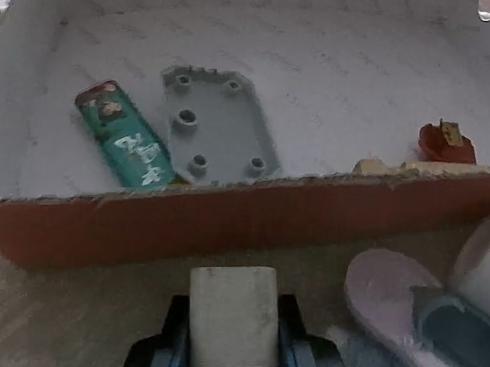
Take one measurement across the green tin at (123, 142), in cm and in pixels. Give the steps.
Physical size ≈ 2.3 cm
Edge pixels: (103, 156), (150, 126)
Size in the image = sqrt((150 - 103)^2 + (156 - 126)^2) = 56 px
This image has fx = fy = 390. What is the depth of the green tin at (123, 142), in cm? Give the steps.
Depth = focal length * physical size / size in the image = 390 * 2.3 / 56 = 16.0 cm
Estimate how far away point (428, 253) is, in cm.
15.2
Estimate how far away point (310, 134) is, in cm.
17.4
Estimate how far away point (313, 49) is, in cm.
20.7
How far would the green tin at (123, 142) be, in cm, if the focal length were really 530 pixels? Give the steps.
Depth = focal length * physical size / size in the image = 530 * 2.3 / 56 = 21.8 cm
